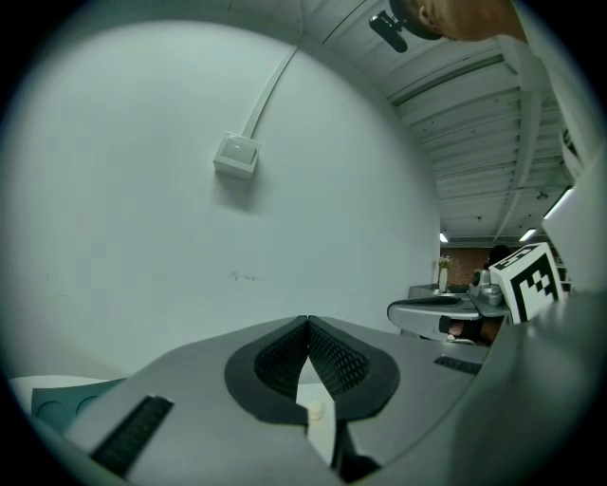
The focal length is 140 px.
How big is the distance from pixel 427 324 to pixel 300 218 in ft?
1.14

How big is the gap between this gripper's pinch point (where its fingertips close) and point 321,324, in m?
0.02

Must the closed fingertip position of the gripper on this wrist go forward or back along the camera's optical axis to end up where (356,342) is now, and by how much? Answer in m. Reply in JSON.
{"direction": "back", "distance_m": 0.043}

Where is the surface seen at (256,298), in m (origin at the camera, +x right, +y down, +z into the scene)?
(-0.117, 0.132, 0.324)

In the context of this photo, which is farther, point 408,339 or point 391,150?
point 391,150

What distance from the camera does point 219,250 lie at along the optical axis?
0.938 feet

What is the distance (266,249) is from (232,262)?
0.08m

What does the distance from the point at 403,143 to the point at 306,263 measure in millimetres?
1239

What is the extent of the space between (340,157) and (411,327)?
1.788 ft

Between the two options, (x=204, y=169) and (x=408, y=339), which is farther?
(x=204, y=169)

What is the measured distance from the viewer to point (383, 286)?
0.60m

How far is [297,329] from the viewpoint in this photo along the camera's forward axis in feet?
0.29

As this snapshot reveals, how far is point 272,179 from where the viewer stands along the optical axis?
35.0cm

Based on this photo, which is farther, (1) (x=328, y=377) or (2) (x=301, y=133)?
(2) (x=301, y=133)

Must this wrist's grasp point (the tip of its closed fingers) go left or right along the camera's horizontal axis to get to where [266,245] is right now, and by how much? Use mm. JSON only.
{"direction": "left", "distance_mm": 101}

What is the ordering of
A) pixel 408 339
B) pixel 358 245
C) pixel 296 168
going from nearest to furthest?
pixel 408 339
pixel 296 168
pixel 358 245

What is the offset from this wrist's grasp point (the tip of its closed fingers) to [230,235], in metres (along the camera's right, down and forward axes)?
(-0.174, -0.072, 0.190)

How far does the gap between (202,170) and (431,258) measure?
1.64m

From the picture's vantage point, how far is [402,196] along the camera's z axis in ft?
2.44

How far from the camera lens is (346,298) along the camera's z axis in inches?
18.73

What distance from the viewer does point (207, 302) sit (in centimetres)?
26.6

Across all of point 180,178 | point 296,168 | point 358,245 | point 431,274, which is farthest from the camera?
point 431,274

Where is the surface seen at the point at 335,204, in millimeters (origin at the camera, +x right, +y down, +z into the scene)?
(99, -130, 456)

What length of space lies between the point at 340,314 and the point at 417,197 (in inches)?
41.24

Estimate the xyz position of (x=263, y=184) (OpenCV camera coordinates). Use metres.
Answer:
(-0.105, -0.150, 0.337)

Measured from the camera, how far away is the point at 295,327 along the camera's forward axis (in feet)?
0.28

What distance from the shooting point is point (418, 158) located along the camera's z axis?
3.458 feet
